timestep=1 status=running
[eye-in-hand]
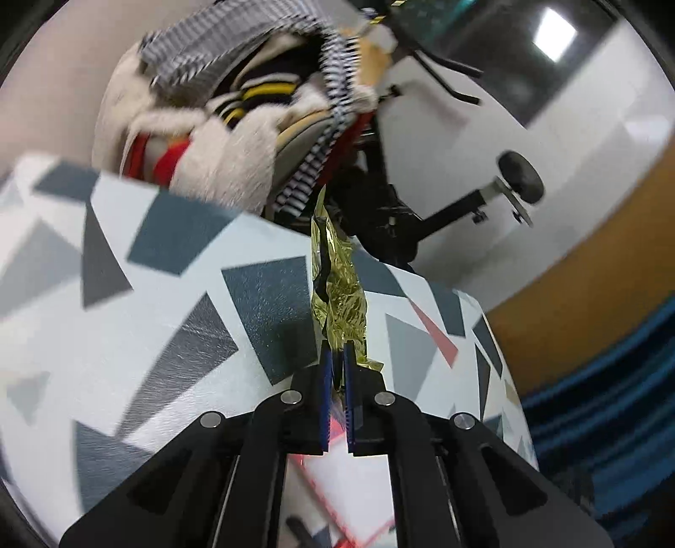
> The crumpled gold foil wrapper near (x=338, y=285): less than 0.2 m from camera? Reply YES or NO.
YES
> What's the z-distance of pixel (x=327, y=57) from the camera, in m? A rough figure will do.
0.37 m
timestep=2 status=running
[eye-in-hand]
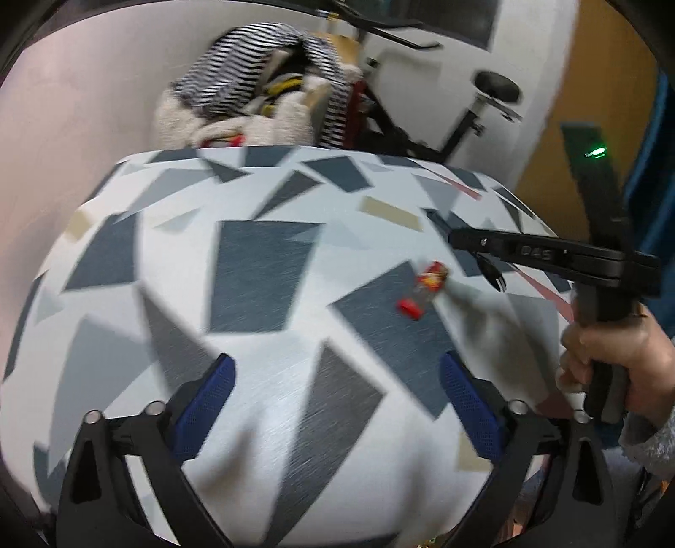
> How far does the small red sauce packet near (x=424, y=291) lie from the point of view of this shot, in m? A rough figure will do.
0.24 m
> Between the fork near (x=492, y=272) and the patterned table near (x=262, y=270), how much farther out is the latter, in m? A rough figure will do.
0.04 m
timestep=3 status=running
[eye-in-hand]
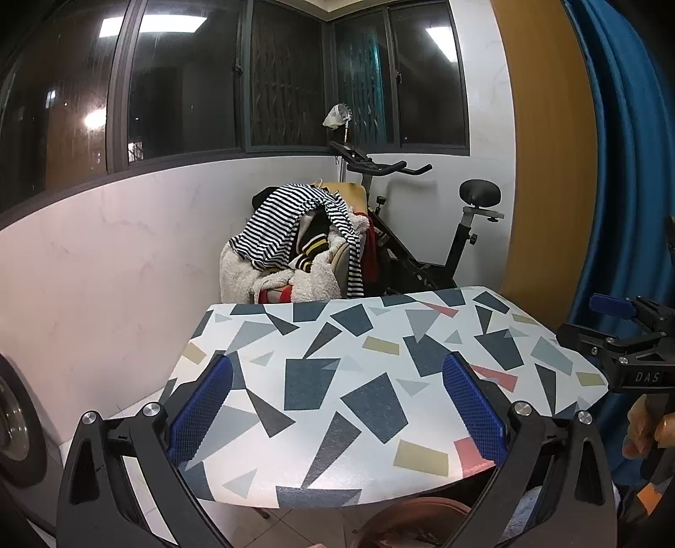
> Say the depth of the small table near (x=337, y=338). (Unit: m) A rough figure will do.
0.62 m
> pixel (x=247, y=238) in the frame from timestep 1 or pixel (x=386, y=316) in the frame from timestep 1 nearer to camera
Pixel (x=247, y=238) in the frame from timestep 1
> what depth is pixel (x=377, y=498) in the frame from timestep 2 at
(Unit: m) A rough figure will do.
0.12 m
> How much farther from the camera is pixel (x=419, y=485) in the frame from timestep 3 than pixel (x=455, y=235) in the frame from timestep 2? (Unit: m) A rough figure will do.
0.07 m
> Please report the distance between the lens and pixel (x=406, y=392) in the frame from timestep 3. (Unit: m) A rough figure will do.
0.44 m
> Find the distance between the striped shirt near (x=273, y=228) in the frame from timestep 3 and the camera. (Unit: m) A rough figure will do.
1.05 m
